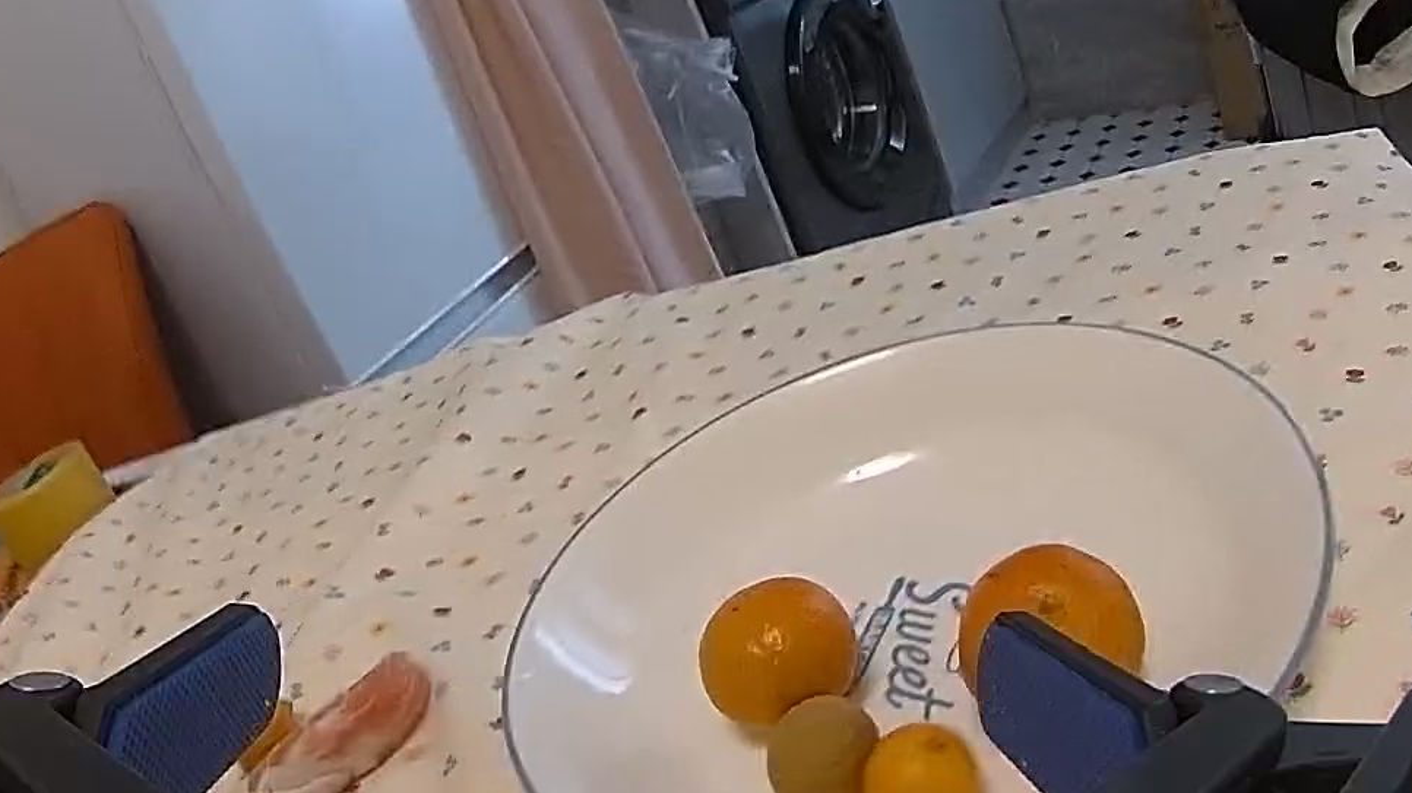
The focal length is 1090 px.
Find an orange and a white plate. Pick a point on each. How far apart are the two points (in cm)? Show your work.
Orange: at (782, 646), depth ≈ 25.1 cm
White plate: at (887, 475), depth ≈ 32.3 cm
Offset across the image ≈ 5.3 cm
Depth offset = 32.3 - 25.1 = 7.2 cm
Total distance = √(offset across the image² + depth offset²) = √(5.3² + 7.2²) = 8.9 cm
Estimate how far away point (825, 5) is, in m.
1.88
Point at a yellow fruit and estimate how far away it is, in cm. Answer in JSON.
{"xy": [823, 739], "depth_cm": 22.7}
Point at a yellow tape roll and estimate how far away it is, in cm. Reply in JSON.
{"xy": [44, 501], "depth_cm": 58.3}
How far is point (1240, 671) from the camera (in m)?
0.19
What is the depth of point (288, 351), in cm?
113.9
